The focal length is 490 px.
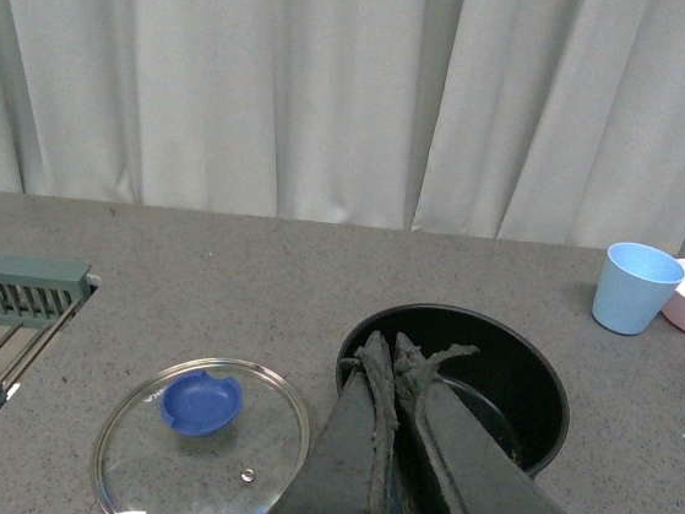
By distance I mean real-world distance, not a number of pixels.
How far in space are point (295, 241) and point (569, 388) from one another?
0.378 metres

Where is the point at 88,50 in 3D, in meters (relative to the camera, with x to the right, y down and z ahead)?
(-0.322, -0.261, 0.614)

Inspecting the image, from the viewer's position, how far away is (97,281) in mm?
578

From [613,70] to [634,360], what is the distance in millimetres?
329

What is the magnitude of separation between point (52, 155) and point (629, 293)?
767 mm

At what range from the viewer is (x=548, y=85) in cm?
59.7

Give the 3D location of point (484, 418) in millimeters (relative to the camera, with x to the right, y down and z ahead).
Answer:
(124, 141, 424)

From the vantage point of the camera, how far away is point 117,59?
0.630m

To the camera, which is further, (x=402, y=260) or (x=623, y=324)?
(x=402, y=260)

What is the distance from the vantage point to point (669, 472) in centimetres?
40.1

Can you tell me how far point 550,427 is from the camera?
35.3 centimetres

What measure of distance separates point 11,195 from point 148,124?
26.6 cm

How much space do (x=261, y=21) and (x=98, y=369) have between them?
42.4 centimetres

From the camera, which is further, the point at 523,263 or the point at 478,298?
the point at 523,263

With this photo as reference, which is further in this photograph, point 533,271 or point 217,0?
point 533,271

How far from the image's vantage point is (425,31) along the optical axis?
1.881 ft

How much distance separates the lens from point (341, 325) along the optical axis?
531 millimetres

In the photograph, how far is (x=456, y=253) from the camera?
67.4 centimetres

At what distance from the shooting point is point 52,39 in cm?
60.0

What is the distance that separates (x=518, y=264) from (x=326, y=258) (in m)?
0.260

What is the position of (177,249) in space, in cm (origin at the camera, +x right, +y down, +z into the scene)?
(-21.7, -0.9, 63.9)
